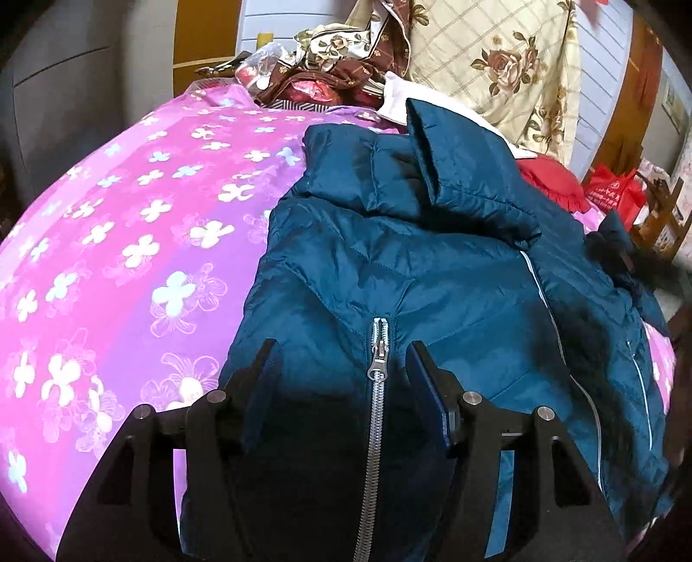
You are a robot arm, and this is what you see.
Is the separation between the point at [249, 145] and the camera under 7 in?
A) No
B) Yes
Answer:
A
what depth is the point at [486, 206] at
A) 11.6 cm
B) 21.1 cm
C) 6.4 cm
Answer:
B
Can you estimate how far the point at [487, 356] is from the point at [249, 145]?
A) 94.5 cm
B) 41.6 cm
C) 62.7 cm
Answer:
B
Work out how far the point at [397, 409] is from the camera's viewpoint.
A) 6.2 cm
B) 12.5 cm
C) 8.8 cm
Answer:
B
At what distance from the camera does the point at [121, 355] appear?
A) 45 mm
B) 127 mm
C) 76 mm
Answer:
B
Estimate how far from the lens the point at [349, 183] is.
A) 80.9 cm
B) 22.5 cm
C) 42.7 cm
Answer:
B
